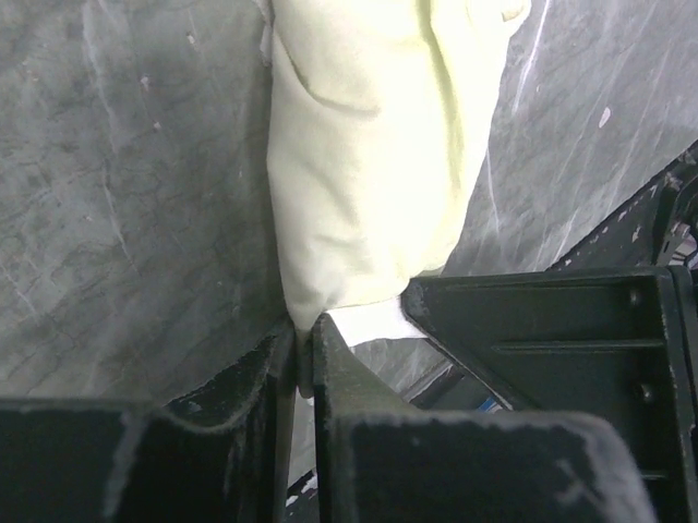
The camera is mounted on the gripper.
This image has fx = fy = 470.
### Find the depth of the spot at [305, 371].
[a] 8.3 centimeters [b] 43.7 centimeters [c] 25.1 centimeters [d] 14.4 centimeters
[d]

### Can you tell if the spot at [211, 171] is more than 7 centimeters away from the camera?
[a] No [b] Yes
[b]

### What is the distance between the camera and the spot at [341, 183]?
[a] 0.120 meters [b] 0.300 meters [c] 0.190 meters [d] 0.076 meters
[a]

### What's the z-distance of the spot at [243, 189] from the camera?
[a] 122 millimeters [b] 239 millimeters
[a]

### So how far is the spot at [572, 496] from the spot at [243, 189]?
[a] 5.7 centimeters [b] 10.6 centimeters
[b]

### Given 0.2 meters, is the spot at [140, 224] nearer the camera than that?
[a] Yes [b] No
[a]

